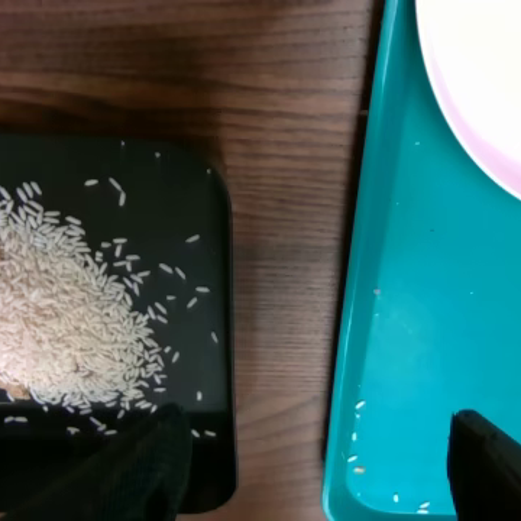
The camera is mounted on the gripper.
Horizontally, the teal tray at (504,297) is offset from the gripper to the right.
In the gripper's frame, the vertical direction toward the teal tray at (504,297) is down.
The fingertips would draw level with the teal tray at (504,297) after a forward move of 128 millimeters.
